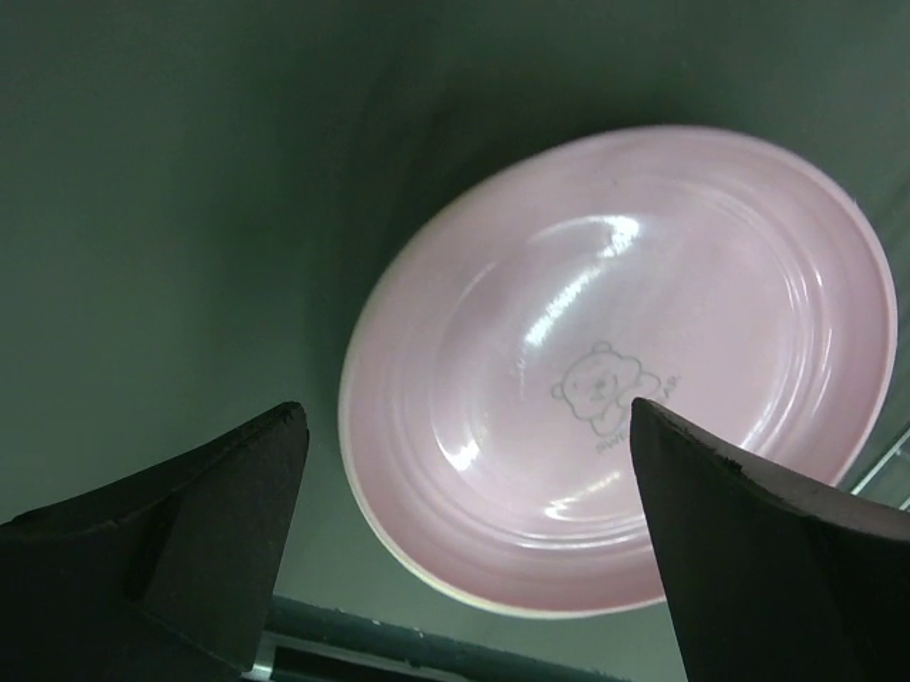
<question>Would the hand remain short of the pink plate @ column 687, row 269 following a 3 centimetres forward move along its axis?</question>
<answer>yes</answer>
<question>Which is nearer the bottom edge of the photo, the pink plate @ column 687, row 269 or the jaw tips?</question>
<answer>the jaw tips</answer>
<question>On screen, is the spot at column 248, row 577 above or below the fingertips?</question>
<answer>below</answer>
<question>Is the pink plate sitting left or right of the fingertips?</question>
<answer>right</answer>
